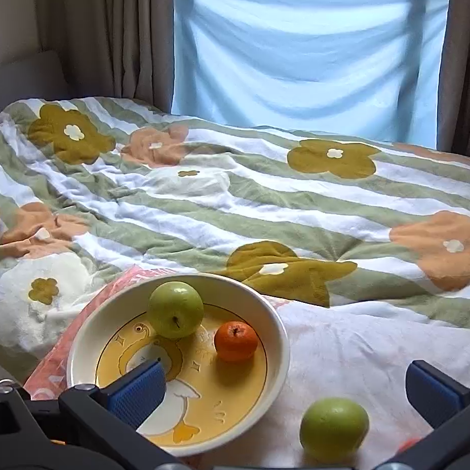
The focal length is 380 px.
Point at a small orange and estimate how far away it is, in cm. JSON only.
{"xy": [236, 341], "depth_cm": 32.5}
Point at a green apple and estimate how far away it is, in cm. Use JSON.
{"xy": [175, 309], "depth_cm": 33.2}
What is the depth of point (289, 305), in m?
0.421
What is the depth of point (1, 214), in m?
0.783
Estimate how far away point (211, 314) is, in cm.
38.2
